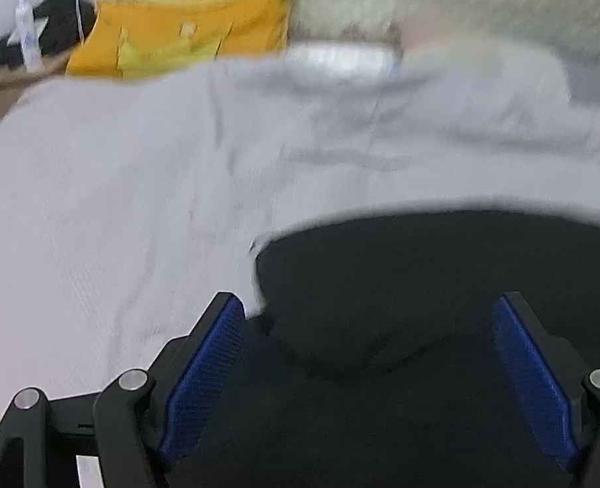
Give me the depth of pixel (507, 244).

29.3 cm

How far do you reckon pixel (567, 222) is from pixel (35, 290)?

61.7 cm

How far is pixel (35, 290) from me, looking through this camera?

45.6 cm

